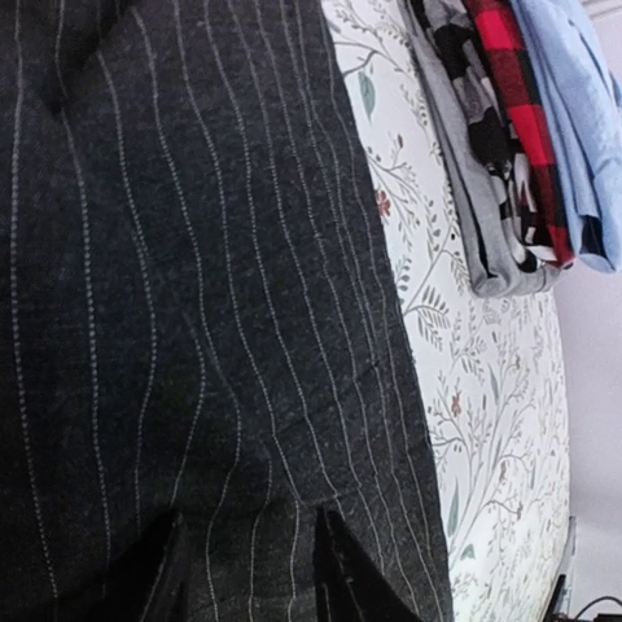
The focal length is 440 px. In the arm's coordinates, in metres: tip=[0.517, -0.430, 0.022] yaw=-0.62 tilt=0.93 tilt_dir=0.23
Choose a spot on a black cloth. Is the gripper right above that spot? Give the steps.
Black cloth: pixel (253, 570)
Where the gripper would land: (252, 528)
Offset right in the image ≈ 0.003 m
Offset up in the image ≈ -0.013 m
Image right, in the arm's axes = (cos(yaw), sin(yaw)) = (cos(-0.62), sin(-0.62)) = (0.814, -0.581)
Image up, in the arm's axes = (-sin(yaw), cos(yaw)) = (0.581, 0.814)
Move = offset right × image right + offset up × image up = 0.003 × (0.814, -0.581) + (-0.013) × (0.581, 0.814) = (-0.005, -0.012) m
New position = tip + move = (0.517, -0.430) + (-0.005, -0.012) = (0.512, -0.442) m
Length of the move = √((-0.005)² + (-0.012)²) = 0.013 m
Lined up (within 0.02 m)? 0.013 < 0.02, so yes
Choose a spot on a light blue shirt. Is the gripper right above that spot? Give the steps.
Light blue shirt: pixel (586, 117)
Where the gripper would land: (252, 528)
Offset right in the image ≈ 0.179 m
Offset up in the image ≈ 0.172 m
Image right, in the arm's axes = (cos(yaw), sin(yaw)) = (cos(-0.62), sin(-0.62)) = (0.814, -0.581)
Image up, in the arm's axes = (-sin(yaw), cos(yaw)) = (0.581, 0.814)
Move = offset right × image right + offset up × image up = 0.179 × (0.814, -0.581) + 0.172 × (0.581, 0.814) = (0.246, 0.036) m
New position = tip + move = (0.517, -0.430) + (0.246, 0.036) = (0.763, -0.394) m
Length of the move = √(0.246² + 0.036²) = 0.249 m
Lined up (within 0.02 m)? 0.249 ≥ 0.02, so no
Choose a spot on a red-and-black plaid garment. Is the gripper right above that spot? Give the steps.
Red-and-black plaid garment: pixel (531, 125)
Where the gripper would land: (252, 528)
Offset right in the image ≈ 0.177 m
Offset up in the image ≈ 0.177 m
Image right, in the arm's axes = (cos(yaw), sin(yaw)) = (cos(-0.62), sin(-0.62)) = (0.814, -0.581)
Image up, in the arm's axes = (-sin(yaw), cos(yaw)) = (0.581, 0.814)
Move = offset right × image right + offset up × image up = 0.177 × (0.814, -0.581) + 0.177 × (0.581, 0.814) = (0.247, 0.041) m
New position = tip + move = (0.517, -0.430) + (0.247, 0.041) = (0.764, -0.389) m
Length of the move = √(0.247² + 0.041²) = 0.250 m
Lined up (within 0.02 m)? 0.250 ≥ 0.02, so no
